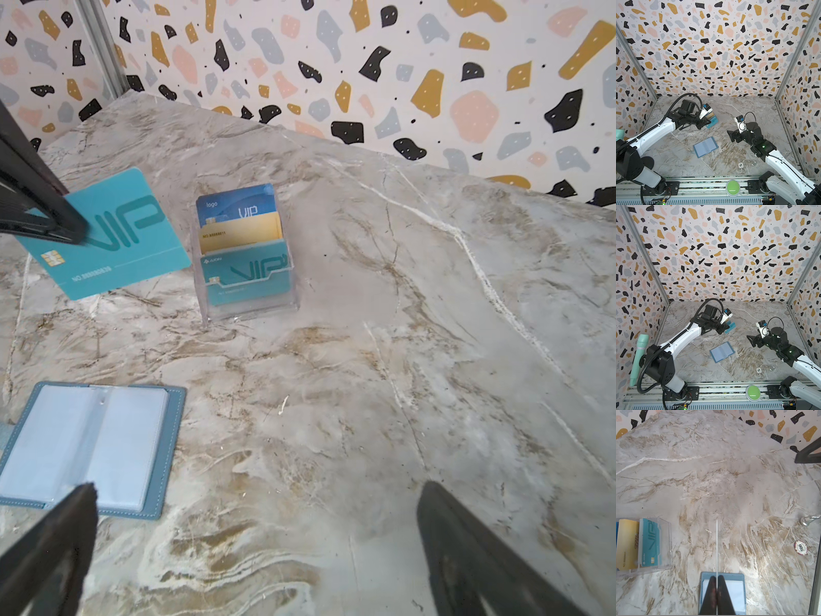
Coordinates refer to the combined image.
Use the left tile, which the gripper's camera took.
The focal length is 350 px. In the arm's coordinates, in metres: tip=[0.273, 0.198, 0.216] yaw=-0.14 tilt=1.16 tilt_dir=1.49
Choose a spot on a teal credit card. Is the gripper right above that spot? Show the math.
Teal credit card: pixel (115, 235)
Where the gripper would land: (286, 566)
Error right in the image ≈ -0.075 m
Error up in the image ≈ 0.121 m
Image right, in the arm's axes = (cos(yaw), sin(yaw)) = (cos(-0.14), sin(-0.14)) = (0.990, -0.140)
Image up, in the arm's axes = (-sin(yaw), cos(yaw)) = (0.140, 0.990)
Move = error right × image right + error up × image up = -0.075 × (0.990, -0.140) + 0.121 × (0.140, 0.990) = (-0.057, 0.130) m
Goal = tip + move = (0.273, 0.198) + (-0.057, 0.130) = (0.216, 0.328) m
Length of the move = √((-0.057)² + 0.130²) = 0.142 m
Lined up (within 0.02 m)? 0.142 ≥ 0.02, so no
